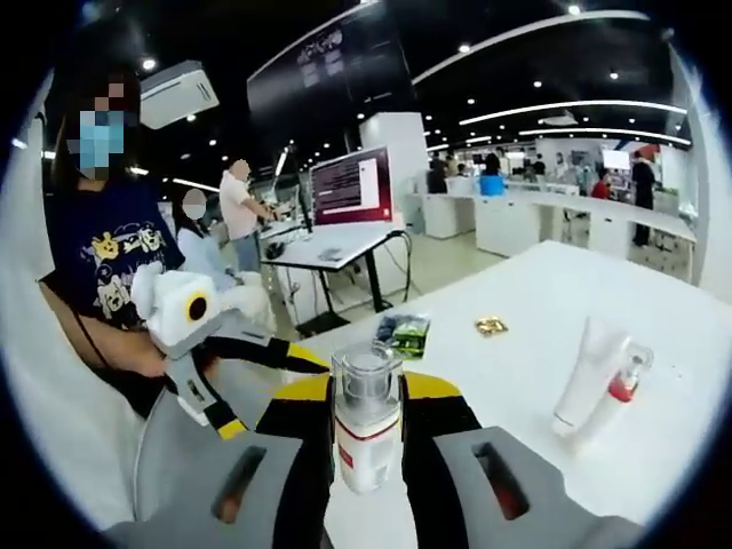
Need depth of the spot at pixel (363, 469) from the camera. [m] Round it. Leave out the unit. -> 0.1
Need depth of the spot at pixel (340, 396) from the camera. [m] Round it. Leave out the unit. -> 0.1
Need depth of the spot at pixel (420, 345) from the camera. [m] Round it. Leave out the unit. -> 0.5
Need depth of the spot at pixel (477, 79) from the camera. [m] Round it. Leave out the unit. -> 2.8
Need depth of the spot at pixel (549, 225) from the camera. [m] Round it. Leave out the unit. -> 2.5
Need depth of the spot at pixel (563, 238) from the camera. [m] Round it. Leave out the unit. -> 2.9
